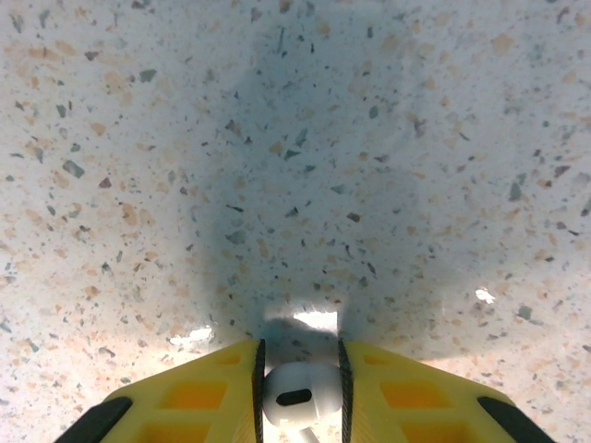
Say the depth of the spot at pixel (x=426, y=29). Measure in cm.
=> 6.7 cm
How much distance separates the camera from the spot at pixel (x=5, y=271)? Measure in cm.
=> 9.3 cm
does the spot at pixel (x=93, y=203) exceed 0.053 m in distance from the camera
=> yes
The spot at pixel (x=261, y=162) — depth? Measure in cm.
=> 7.8 cm
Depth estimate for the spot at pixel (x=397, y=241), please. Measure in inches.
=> 3.3 in
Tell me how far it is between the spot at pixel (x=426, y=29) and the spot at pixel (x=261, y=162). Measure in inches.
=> 1.6 in
